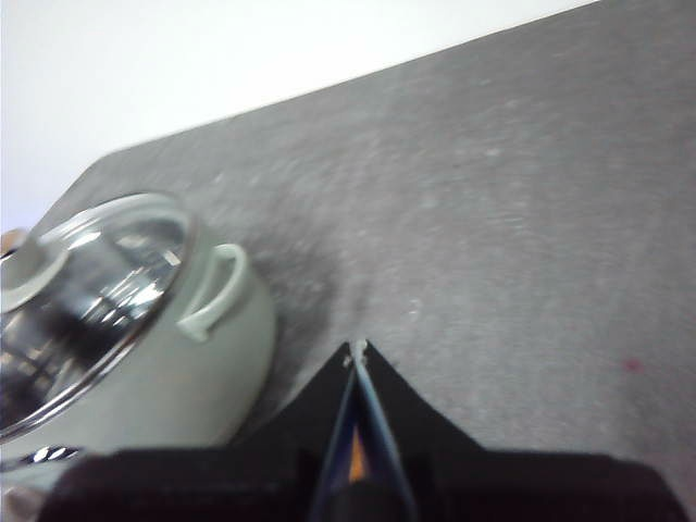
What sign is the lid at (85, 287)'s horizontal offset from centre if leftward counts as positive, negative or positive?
Positive
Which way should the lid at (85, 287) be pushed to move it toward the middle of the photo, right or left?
Right
